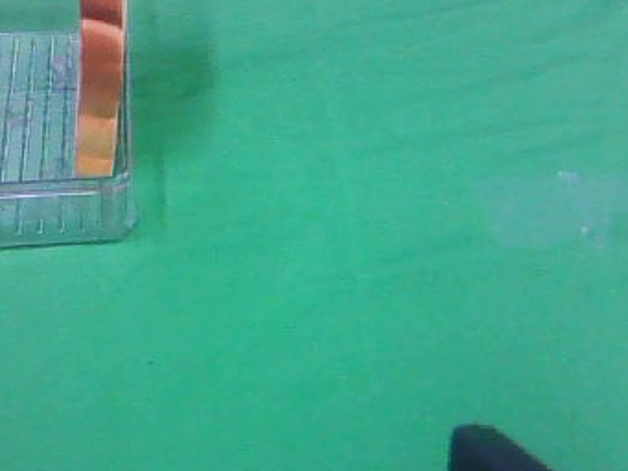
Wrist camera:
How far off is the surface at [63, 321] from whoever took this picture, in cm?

Around 41.7 centimetres

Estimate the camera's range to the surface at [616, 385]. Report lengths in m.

Around 0.420 metres

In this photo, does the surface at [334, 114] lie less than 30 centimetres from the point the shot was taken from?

No

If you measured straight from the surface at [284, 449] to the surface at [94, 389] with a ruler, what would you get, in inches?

Around 3.4 inches

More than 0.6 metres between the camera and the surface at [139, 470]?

No

